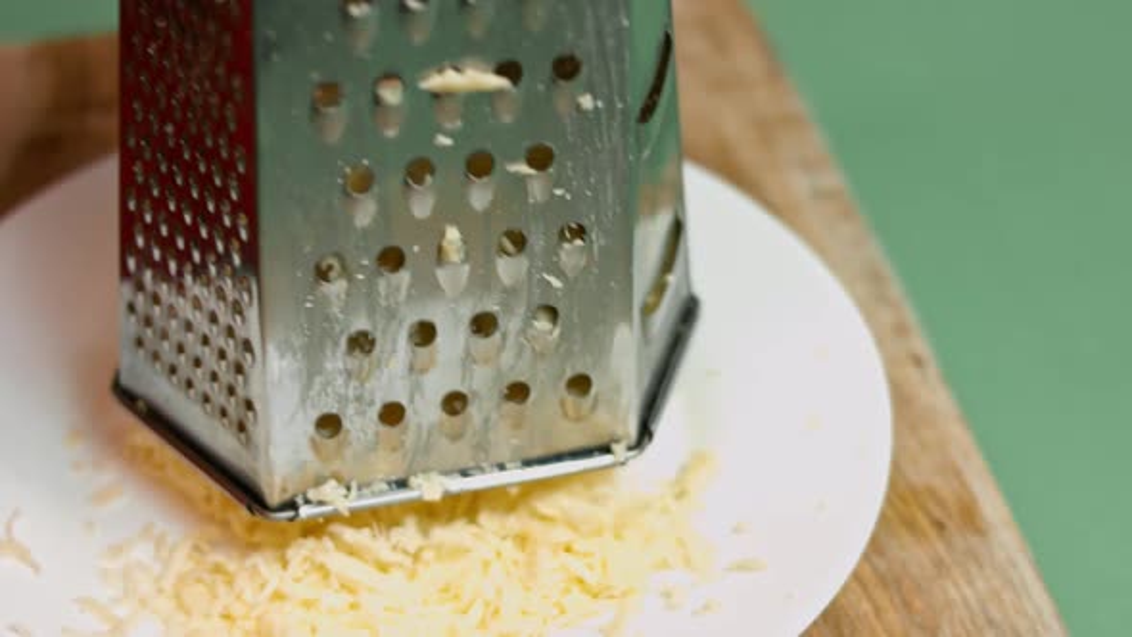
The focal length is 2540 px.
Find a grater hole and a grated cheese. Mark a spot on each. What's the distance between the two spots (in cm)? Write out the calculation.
Grater hole: at (657, 83), depth ≈ 54.8 cm
Grated cheese: at (463, 81), depth ≈ 51.2 cm
Difference in the image plane ≈ 4.0 cm
Depth difference = 54.8 − 51.2 = 3.6 cm
Distance = √(difference in the image plane² + depth difference²) = √(4.0² + 3.6²) = 5.4 cm
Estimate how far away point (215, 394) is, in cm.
56.0
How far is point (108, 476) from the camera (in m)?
0.59
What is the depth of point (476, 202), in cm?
53.0
